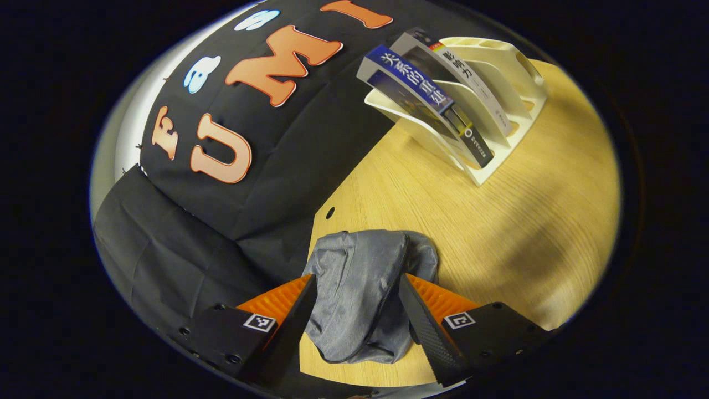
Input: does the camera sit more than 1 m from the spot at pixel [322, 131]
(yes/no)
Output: no
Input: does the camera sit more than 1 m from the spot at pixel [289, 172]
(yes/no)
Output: no
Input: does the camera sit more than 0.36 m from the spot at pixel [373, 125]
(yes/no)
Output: yes
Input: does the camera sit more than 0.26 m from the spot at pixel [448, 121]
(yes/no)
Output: no
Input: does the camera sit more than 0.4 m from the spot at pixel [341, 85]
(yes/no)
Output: yes
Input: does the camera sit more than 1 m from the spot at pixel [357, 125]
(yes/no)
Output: no
